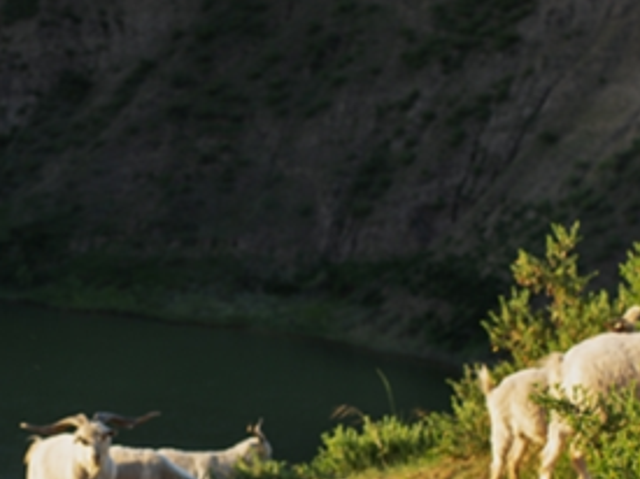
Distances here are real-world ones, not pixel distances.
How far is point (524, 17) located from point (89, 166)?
726 inches

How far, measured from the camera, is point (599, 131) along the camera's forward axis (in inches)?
2062

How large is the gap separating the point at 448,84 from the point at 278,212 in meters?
8.11

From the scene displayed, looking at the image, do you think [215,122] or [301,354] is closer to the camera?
[301,354]

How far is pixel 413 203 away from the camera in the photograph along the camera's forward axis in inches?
2135

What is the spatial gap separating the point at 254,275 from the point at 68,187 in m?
10.8

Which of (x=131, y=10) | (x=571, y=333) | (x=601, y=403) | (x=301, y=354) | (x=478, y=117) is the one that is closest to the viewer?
(x=601, y=403)

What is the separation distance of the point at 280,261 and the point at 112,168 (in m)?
10.1

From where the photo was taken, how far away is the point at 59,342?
47961mm

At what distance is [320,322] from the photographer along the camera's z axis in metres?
50.6

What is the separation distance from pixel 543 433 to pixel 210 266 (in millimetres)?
41513

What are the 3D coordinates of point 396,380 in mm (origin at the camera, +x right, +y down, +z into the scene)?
(2267, 4202, 43634)

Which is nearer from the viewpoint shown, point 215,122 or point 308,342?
point 308,342

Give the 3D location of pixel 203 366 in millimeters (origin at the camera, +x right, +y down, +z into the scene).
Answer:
(-3589, 3922, 44820)

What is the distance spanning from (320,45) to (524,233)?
15249 millimetres

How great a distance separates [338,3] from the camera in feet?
205

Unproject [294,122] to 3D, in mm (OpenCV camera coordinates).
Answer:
(-1082, -4701, 59338)

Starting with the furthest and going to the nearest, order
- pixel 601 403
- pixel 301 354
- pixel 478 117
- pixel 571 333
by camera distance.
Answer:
pixel 478 117 → pixel 301 354 → pixel 571 333 → pixel 601 403

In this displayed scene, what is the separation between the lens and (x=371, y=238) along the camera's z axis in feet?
177

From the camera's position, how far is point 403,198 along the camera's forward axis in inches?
2147

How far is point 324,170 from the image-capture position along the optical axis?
5710 centimetres

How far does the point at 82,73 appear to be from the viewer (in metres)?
65.2

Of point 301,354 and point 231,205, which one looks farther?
point 231,205
